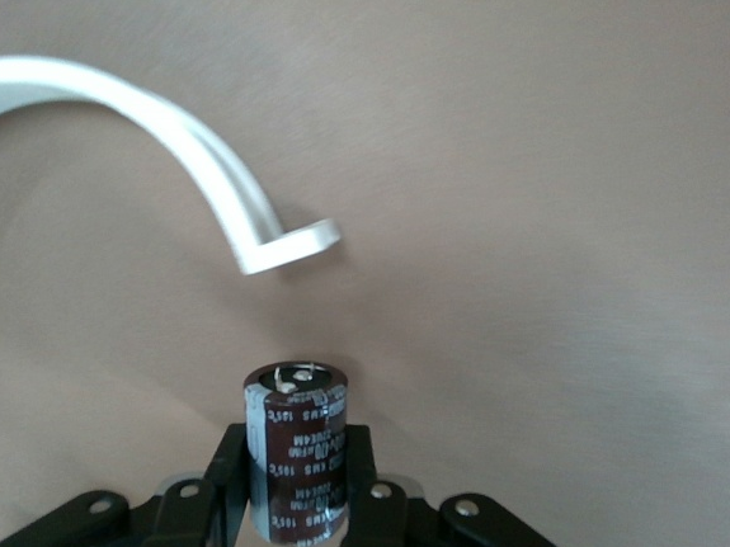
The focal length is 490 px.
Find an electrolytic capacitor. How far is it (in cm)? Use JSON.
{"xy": [297, 457], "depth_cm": 13.3}
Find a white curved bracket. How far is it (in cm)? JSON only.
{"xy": [172, 127], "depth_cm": 14.6}
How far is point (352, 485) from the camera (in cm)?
12.6
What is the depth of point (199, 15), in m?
0.16
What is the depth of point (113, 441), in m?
0.19
